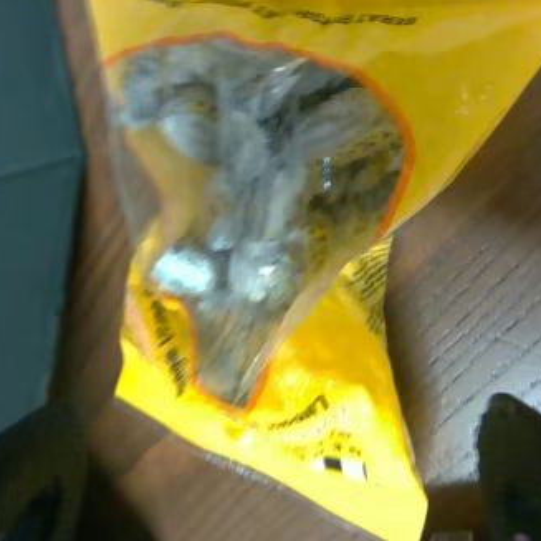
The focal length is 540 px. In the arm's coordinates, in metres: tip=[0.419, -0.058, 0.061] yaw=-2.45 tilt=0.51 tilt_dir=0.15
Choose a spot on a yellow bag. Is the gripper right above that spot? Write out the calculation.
Yellow bag: at (406, 43)
Where the gripper would land: (332, 377)
Gap right in the image ≈ 0.016 m
Gap up in the image ≈ 0.068 m
Image right, in the arm's axes = (cos(yaw), sin(yaw)) = (cos(-2.45), sin(-2.45)) = (-0.770, -0.638)
Image up, in the arm's axes = (-sin(yaw), cos(yaw)) = (0.638, -0.770)
Move = gap right × image right + gap up × image up = 0.016 × (-0.770, -0.638) + 0.068 × (0.638, -0.770) = (0.031, -0.063) m
New position = tip + move = (0.419, -0.058) + (0.031, -0.063) = (0.450, -0.121) m
Length of the move = √(0.031² + (-0.063)²) = 0.070 m
Lined up (within 0.02 m)? 0.070 ≥ 0.02, so no
